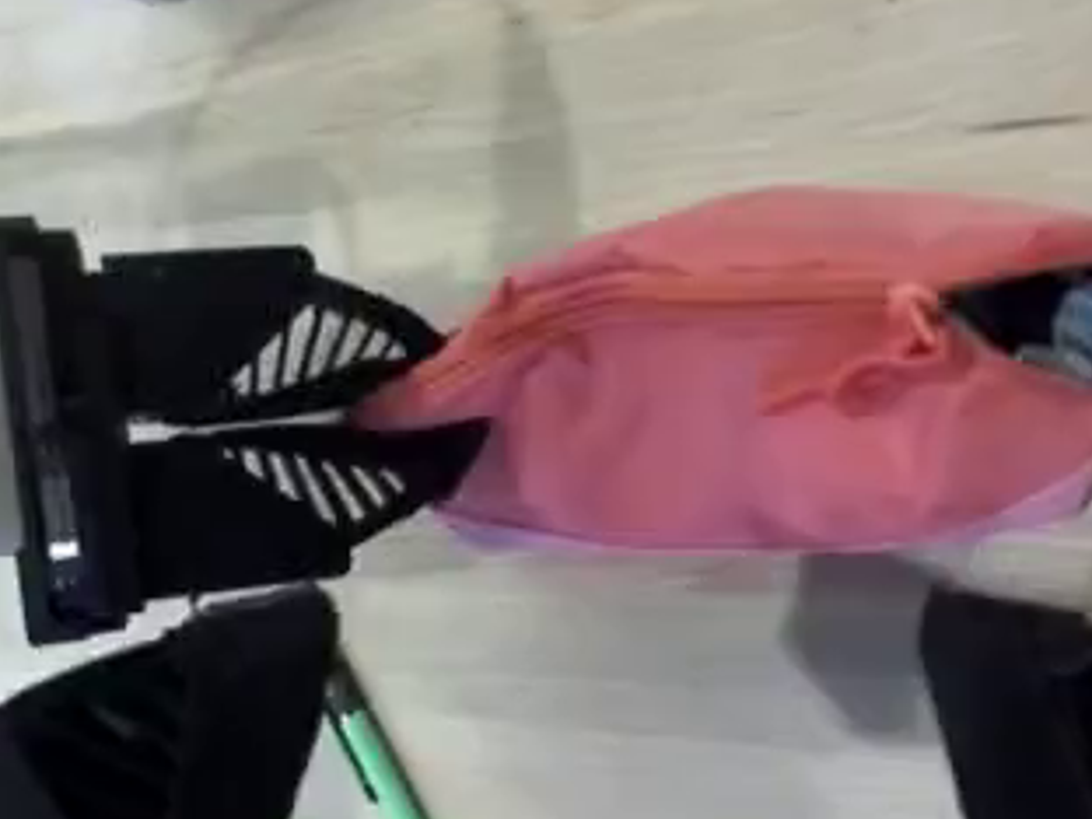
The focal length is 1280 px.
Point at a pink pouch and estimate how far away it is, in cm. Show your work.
Position in the image: (806, 369)
Edges: (761, 194), (761, 547)
Size in pixels = 547 - 194 = 353 px
True size ≈ 9.2 cm
Distance = focal length · true size / size in pixels = 1280 · 9.2 / 353 = 33.4 cm
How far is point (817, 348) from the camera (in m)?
0.310
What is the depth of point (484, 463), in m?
0.377
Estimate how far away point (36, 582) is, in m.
0.299
